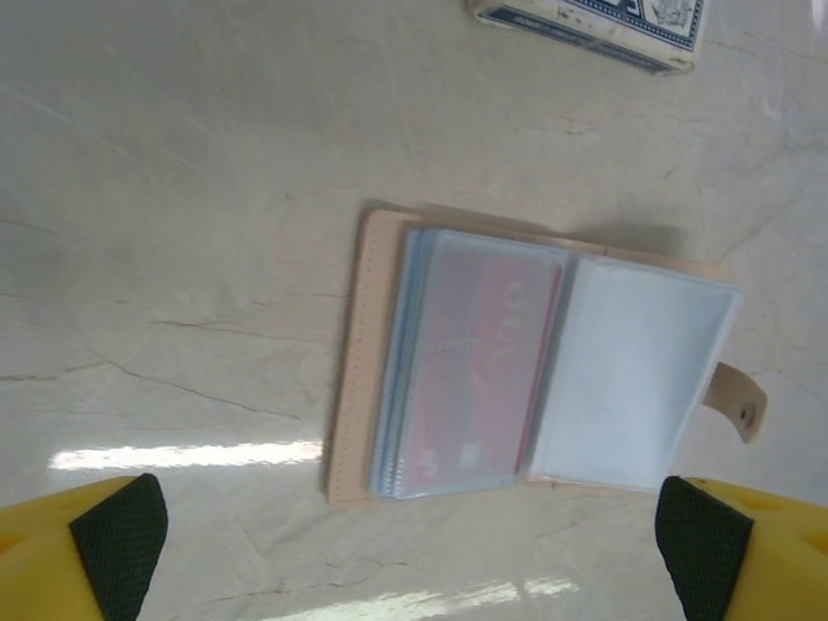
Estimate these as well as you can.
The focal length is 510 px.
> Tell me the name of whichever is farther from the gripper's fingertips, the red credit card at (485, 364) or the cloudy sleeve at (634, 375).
cloudy sleeve
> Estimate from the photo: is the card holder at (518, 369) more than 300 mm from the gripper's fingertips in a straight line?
no
